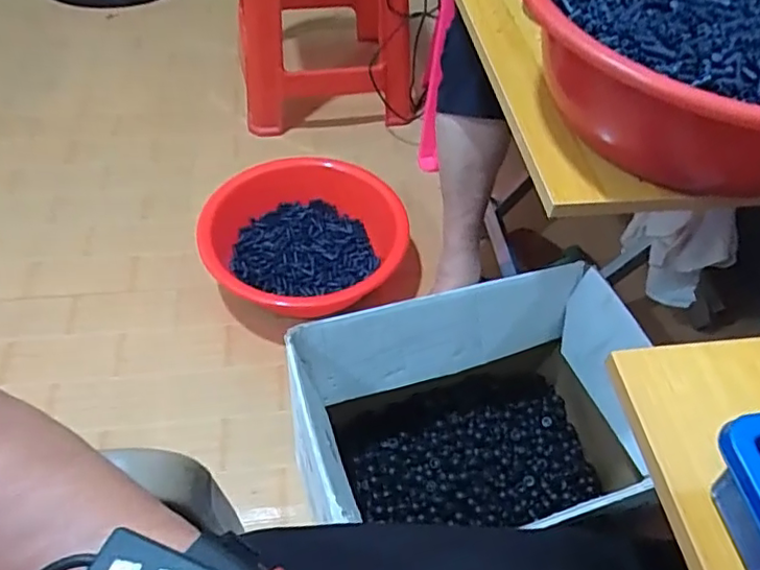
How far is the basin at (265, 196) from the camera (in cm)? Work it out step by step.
Opposite edges: (195, 238), (410, 238)
Physical span ~ 36.2 cm
Apparent span = 410 - 195 = 215 px
Focal length ~ 610 px
Distance = focal length * physical span / apparent span = 610 * 36.2 / 215 = 102.7 cm
